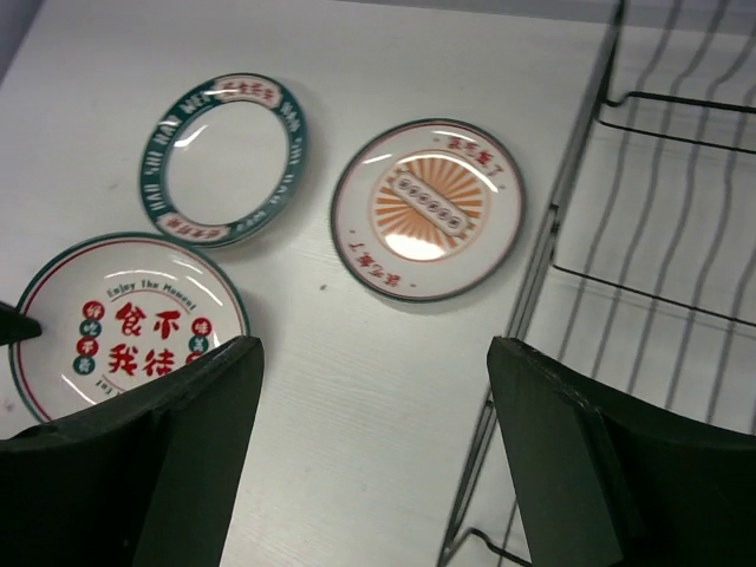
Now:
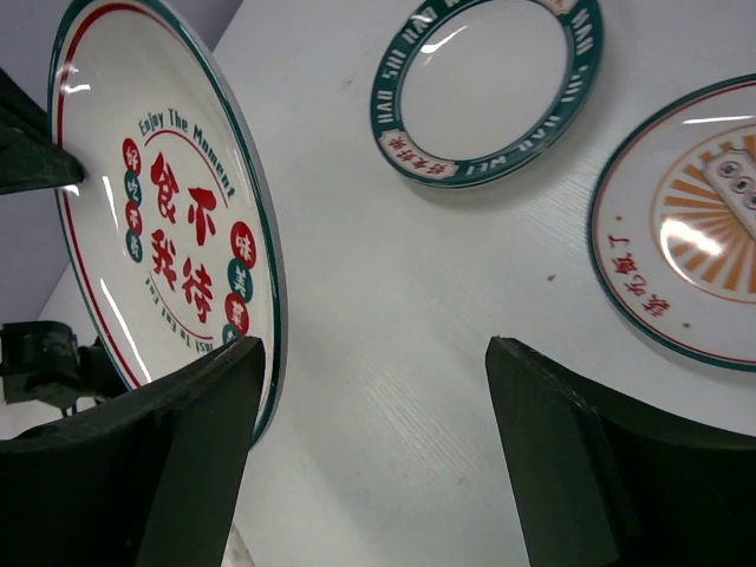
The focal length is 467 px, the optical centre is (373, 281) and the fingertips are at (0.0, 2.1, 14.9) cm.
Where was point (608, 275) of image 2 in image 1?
[357, 270]
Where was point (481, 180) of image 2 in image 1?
[249, 231]
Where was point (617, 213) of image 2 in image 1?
[349, 228]
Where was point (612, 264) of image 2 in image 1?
[357, 262]
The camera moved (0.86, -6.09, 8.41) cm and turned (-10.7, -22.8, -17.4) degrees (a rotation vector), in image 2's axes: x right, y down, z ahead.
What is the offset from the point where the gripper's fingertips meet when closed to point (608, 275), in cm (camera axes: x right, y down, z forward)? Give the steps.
Same point in image 1: (357, 270)
Lens distortion: small
Corrected for the turn = (357, 270) rotated by (10.7, 22.8, 17.4) degrees = (569, 203)
Shift in y = 203 - 275 = -72 px
Pixels from centre = 203 - 281 = -78 px
Depth = (focal length * move down - pixels from centre * move ahead) / shift = (467 * (-6.09) - (-78) * 8.41) / (-72) = (-2844.03 - (-655.98)) / (-72) = -2188.05 / (-72) = 30.4 cm
Right of the camera: about 15.5 cm
Down from the camera: about -0.4 cm
Offset = (right, down, depth) - fingertips = (15.5, -0.4, 30.4) - (0.0, 2.1, 14.9) = (15.5, -2.5, 15.5) cm
If I closed now, would that point be between the fingertips? no
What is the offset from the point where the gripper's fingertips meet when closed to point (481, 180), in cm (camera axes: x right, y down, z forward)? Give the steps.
Same point in image 1: (249, 231)
Lens distortion: small
Corrected for the turn = (249, 231) rotated by (10.7, 22.8, 17.4) degrees = (469, 134)
Shift in y = 134 - 180 = -46 px
Pixels from centre = 134 - 281 = -147 px
Depth = (focal length * move down - pixels from centre * move ahead) / shift = (467 * (-6.09) - (-147) * 8.41) / (-46) = (-2844.03 - (-1236.27)) / (-46) = -1607.76 / (-46) = 35.0 cm
Right of the camera = (x - centre x) * depth / focal length = (481 - 373) * 35.0 / 467 = 8.1 cm
Down from the camera = (y - centre y) * depth / focal length = (180 - 281) * 35.0 / 467 = -7.6 cm
Offset = (right, down, depth) - fingertips = (8.1, -7.6, 35.0) - (0.0, 2.1, 14.9) = (8.1, -9.7, 20.1) cm
If I closed now, would that point be between the fingertips? no
